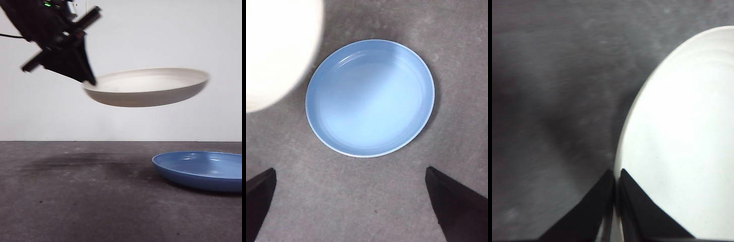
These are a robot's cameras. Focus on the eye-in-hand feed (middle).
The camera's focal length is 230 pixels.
Exercise: find the lateral displacement from the fingertips to the white plate at <251, 50>. I need it in meters. Leave out the unit. Count right as positive.

-0.133

With a tolerance of 0.025 m, is the gripper pointed at the blue plate at <370, 98>? Answer yes or no.

no

What's the approach distance from the fingertips to the blue plate at <370, 98>? I need it in meters. Leave out the unit.

0.255

How far does the hand have to reach forward to get level with the white plate at <251, 50>? I need it in meters. Leave out the unit.

0.212

